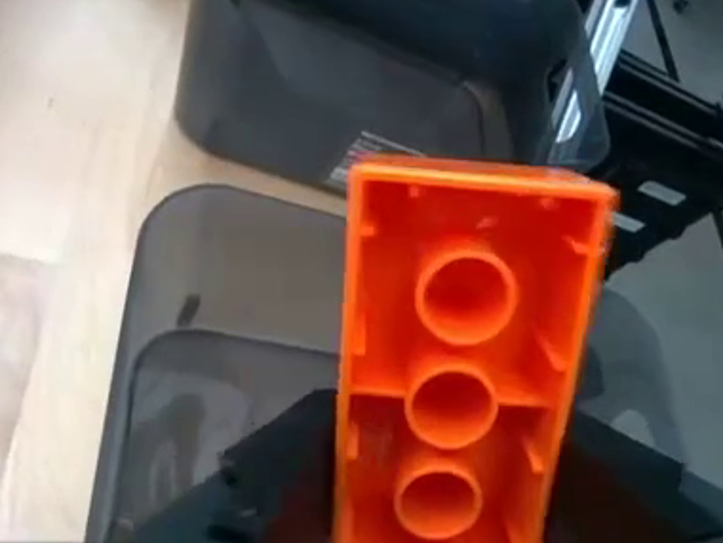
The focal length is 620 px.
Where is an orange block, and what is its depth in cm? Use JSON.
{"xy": [476, 235], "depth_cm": 8.1}
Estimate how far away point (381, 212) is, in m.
0.080
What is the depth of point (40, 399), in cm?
20.7
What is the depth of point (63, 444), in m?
0.204
